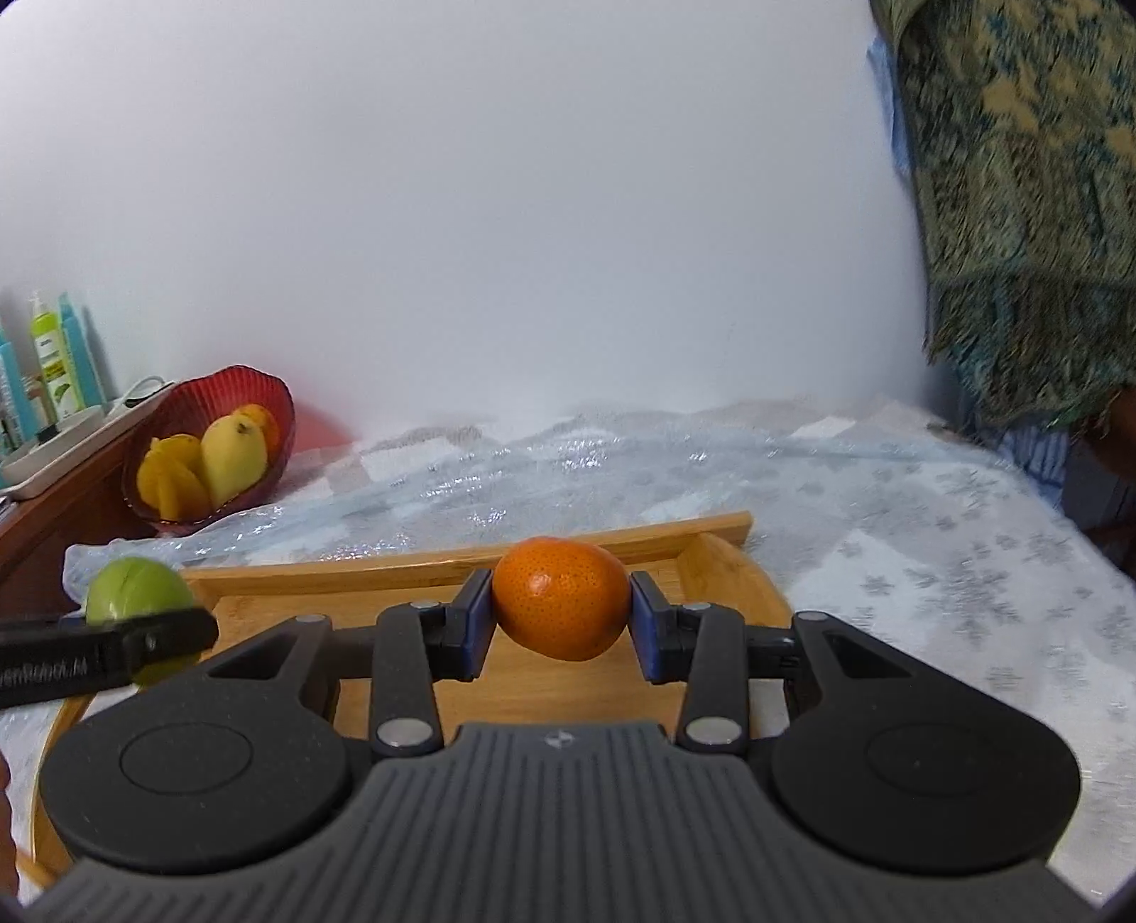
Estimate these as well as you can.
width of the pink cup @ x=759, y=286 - No pink cup in view.
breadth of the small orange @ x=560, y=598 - 34 mm.
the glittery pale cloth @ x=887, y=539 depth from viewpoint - 276 mm.
